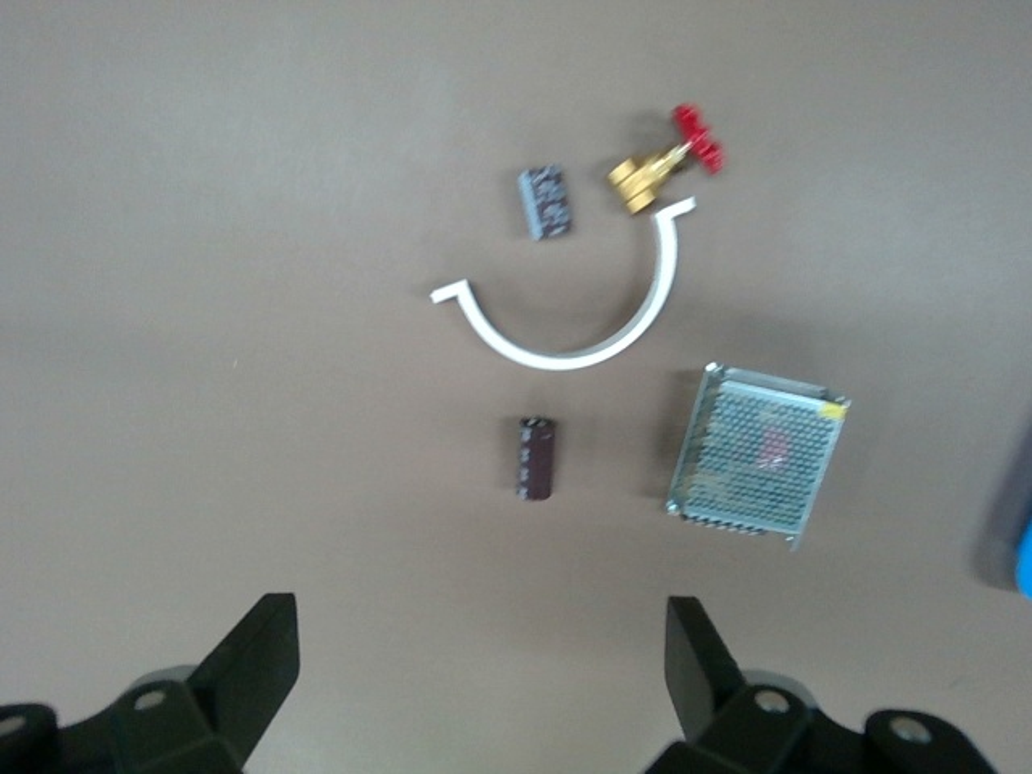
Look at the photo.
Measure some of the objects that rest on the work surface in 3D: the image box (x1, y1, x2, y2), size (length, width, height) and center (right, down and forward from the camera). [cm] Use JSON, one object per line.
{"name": "brass valve", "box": [608, 105, 722, 214], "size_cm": [7.1, 4.7, 4.2], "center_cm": [10.1, -15.9, 43.9]}
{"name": "metal mesh power supply", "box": [668, 363, 850, 540], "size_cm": [12.1, 10.5, 4.1], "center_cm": [18.6, 5.0, 49.4]}
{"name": "dark brown capacitor", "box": [518, 416, 556, 500], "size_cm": [6.5, 2.8, 2.4], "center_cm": [1.6, 5.4, 50.2]}

